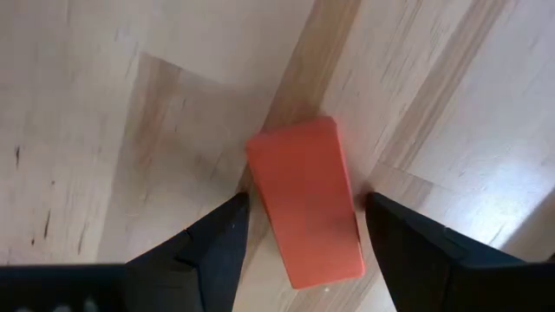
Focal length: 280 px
What's the distance from my viewpoint to the red-orange block located at (305, 201), in cm? Return JSON. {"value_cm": 9.2}
sideways offset the red-orange block located at (305, 201) vs gripper
Use cm. Return JSON. Use signs: + is right. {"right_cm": -0.3}
Need the vertical delta between the gripper's pointing axis and the red-orange block located at (305, 201) in end-effector coordinates. Use cm. Return JSON. Positive means up. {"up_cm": 0.9}
